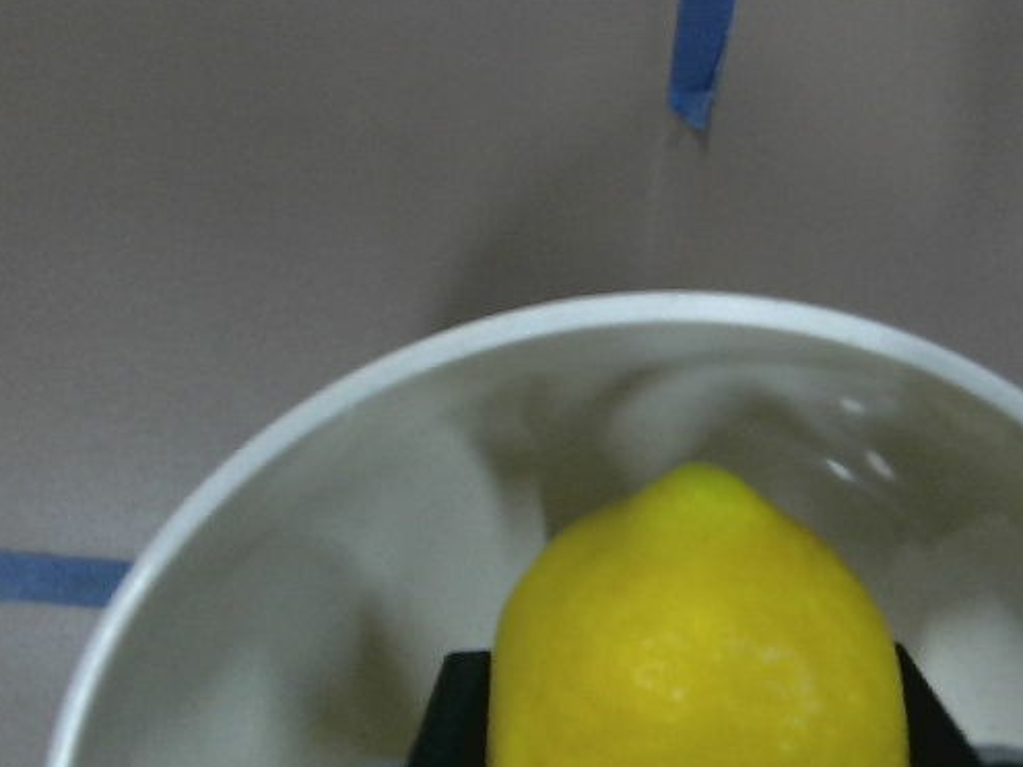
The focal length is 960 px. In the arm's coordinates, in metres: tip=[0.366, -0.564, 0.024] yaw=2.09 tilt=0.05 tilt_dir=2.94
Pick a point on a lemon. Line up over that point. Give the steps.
Lemon: pixel (696, 681)
Spot straight below the gripper: (670, 695)
Offset right in the image ≈ 0.000 m
Offset up in the image ≈ 0.018 m
Image right, in the arm's axes = (cos(yaw), sin(yaw)) = (cos(2.09), sin(2.09)) = (-0.496, 0.868)
Image up, in the arm's axes = (-sin(yaw), cos(yaw)) = (-0.868, -0.496)
Move = offset right × image right + offset up × image up = 0.000 × (-0.496, 0.868) + 0.018 × (-0.868, -0.496) = (-0.016, -0.009) m
Goal = tip + move = (0.366, -0.564) + (-0.016, -0.009) = (0.350, -0.573) m
Distance to move = √((-0.016)² + (-0.009)²) = 0.018 m
Lined up already (within 0.02 m)? 0.018 < 0.02, so yes
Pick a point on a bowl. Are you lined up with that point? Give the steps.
Bowl: pixel (617, 318)
Spot straight below the gripper: (670, 695)
Offset right in the image ≈ -0.008 m
Offset up in the image ≈ 0.063 m
Image right, in the arm's axes = (cos(yaw), sin(yaw)) = (cos(2.09), sin(2.09)) = (-0.496, 0.868)
Image up, in the arm's axes = (-sin(yaw), cos(yaw)) = (-0.868, -0.496)
Move = offset right × image right + offset up × image up = -0.008 × (-0.496, 0.868) + 0.063 × (-0.868, -0.496) = (-0.051, -0.038) m
Goal = tip + move = (0.366, -0.564) + (-0.051, -0.038) = (0.315, -0.602) m
Distance to move = √((-0.051)² + (-0.038)²) = 0.064 m
Lined up (within 0.02 m)? 0.064 ≥ 0.02, so no
